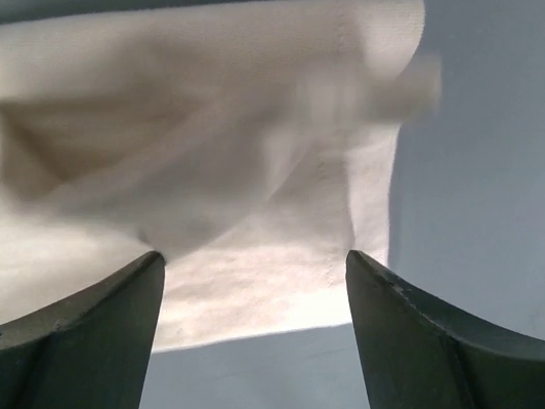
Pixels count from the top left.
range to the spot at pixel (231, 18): 10.8cm.
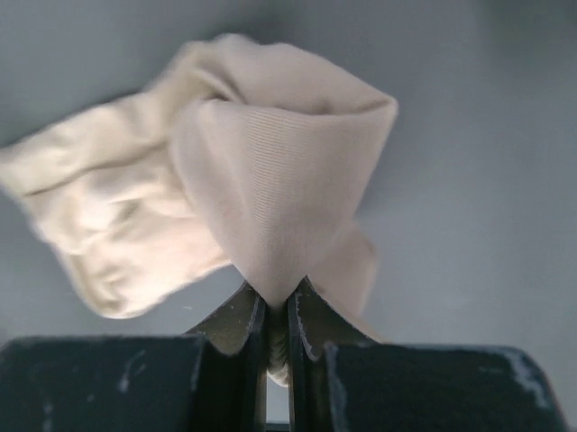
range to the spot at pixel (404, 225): 29.0cm.
